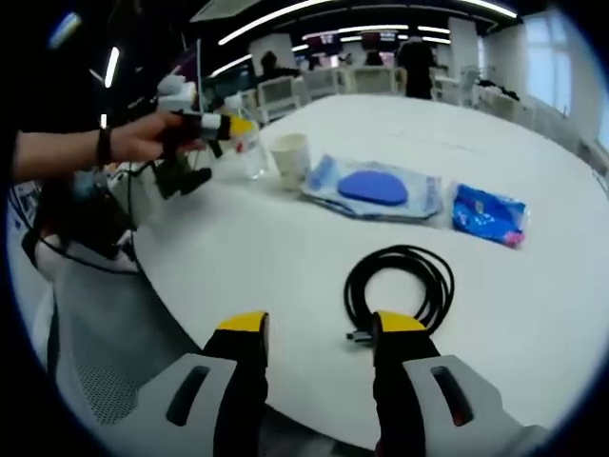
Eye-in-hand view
Between point (x=224, y=129) and point (x=329, y=293), the more distant from the lens is point (x=224, y=129).
Between point (x=402, y=185) and point (x=274, y=166), the one more in the foreground is point (x=402, y=185).
As far as I can tell, point (x=228, y=211) is 33.1 centimetres from the camera.
The distance of point (x=228, y=211) from point (x=329, y=293) is about 23.2 centimetres.
Point (x=369, y=179) has a depth from the camera of 30.1 centimetres.
Point (x=360, y=178) has a depth from the camera of 30.7 centimetres.
